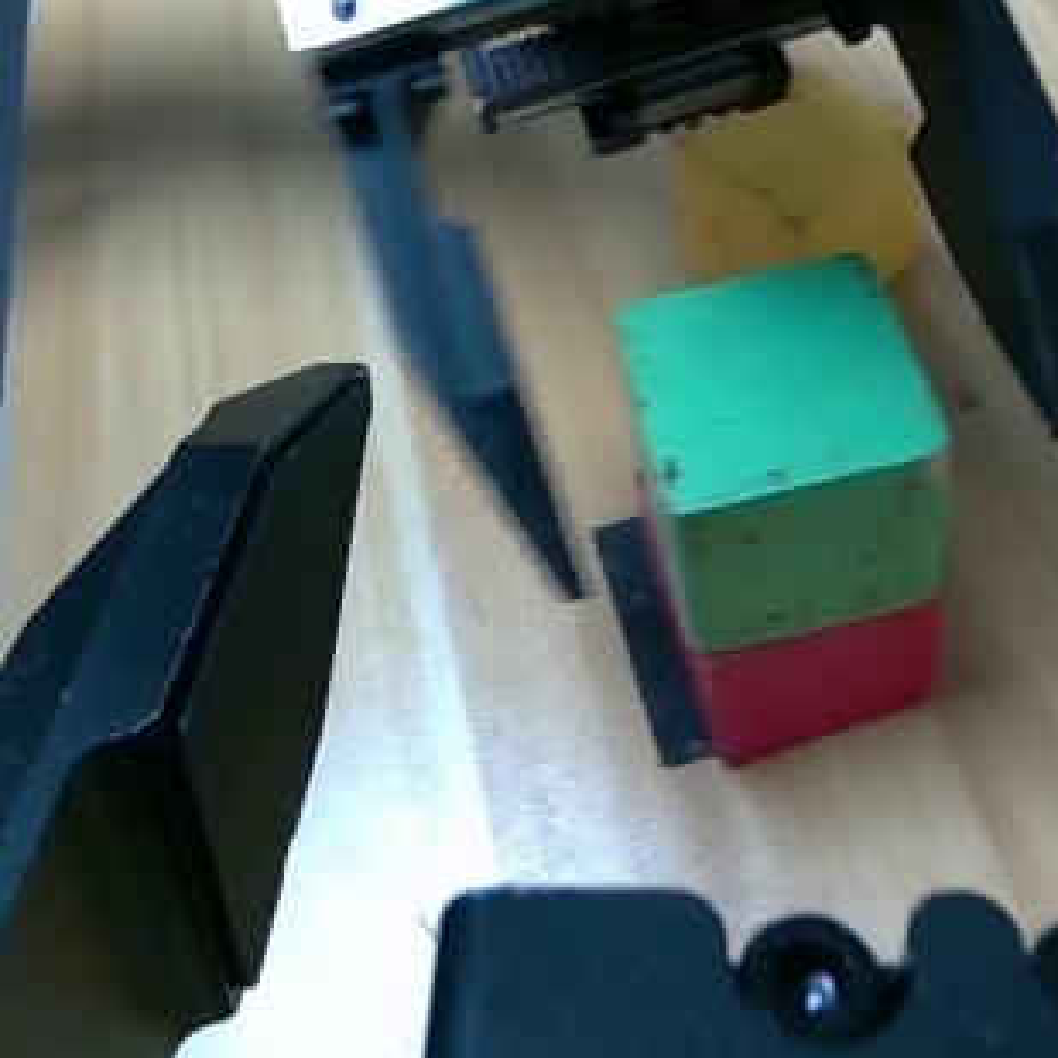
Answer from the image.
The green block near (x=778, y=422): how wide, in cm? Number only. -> 4.2
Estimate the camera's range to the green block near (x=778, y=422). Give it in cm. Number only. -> 19.3
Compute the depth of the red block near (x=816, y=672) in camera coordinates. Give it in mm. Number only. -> 219
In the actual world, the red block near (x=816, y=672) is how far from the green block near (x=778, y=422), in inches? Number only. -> 2.0
